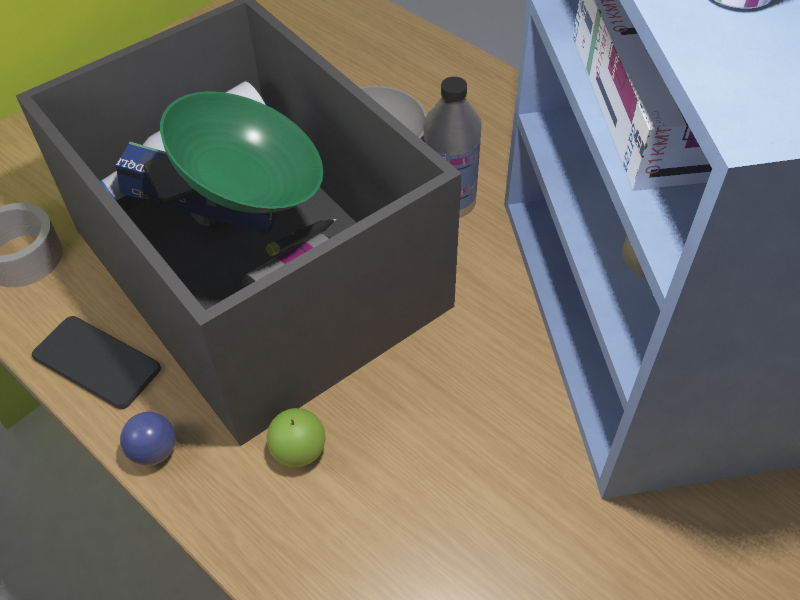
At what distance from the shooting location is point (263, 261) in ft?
3.598

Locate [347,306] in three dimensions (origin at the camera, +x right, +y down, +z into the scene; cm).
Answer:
(-5.4, 0.7, 90.1)

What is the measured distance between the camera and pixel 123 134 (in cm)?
107.3

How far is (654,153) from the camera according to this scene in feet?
2.289

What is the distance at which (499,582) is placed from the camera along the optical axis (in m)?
0.848

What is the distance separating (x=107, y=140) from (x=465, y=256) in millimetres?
459

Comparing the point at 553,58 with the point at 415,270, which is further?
the point at 415,270

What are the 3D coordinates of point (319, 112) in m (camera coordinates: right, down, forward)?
(-0.096, -0.224, 1.051)

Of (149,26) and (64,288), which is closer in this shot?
(64,288)

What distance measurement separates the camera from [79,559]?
1.550m

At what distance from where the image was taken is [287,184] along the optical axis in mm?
962

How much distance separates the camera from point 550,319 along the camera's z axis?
1.020 meters

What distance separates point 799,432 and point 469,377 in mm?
341

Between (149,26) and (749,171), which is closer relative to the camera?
(749,171)

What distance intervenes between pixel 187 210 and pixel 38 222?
0.738 feet

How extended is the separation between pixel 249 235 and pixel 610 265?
475mm

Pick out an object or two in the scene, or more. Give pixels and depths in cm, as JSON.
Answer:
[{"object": "marker", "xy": [298, 236], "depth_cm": 100.4}, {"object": "ball", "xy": [147, 438], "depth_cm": 89.1}]

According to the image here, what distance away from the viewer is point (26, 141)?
124.4 centimetres
